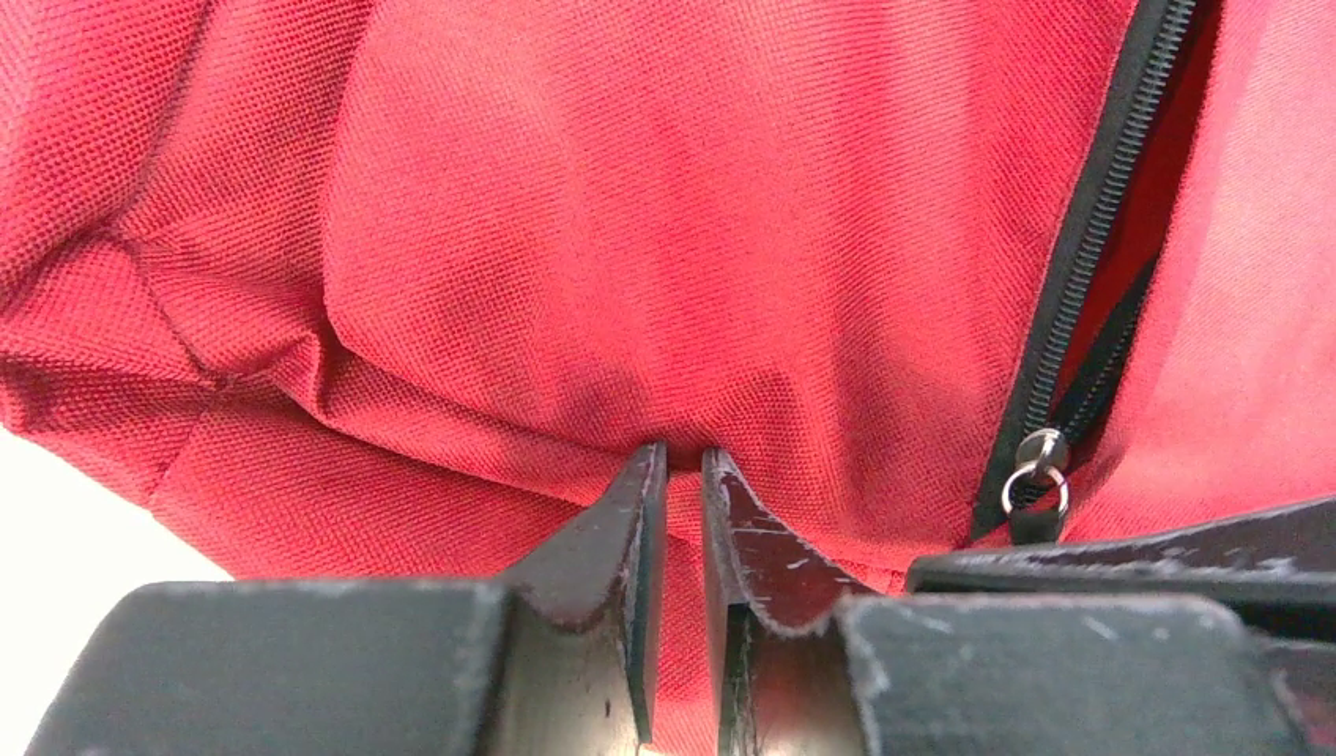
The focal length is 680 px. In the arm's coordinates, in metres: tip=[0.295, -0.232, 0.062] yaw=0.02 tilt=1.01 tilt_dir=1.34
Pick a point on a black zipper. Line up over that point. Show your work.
Black zipper: at (1087, 237)
Where the gripper would land: (679, 466)
Gap right in the image ≈ 0.062 m
Gap up in the image ≈ 0.045 m
Image right, in the arm's axes = (cos(yaw), sin(yaw)) = (cos(0.02), sin(0.02)) = (1.000, 0.020)
Image up, in the arm's axes = (-sin(yaw), cos(yaw)) = (-0.020, 1.000)
Move = gap right * image right + gap up * image up = 0.062 * (1.000, 0.020) + 0.045 * (-0.020, 1.000) = (0.061, 0.046) m
New position = tip + move = (0.295, -0.232) + (0.061, 0.046) = (0.356, -0.186) m
Length of the move = sqrt(0.061^2 + 0.046^2) = 0.076 m
Lined up to begin with (within 0.02 m)? 0.076 >= 0.02, so no
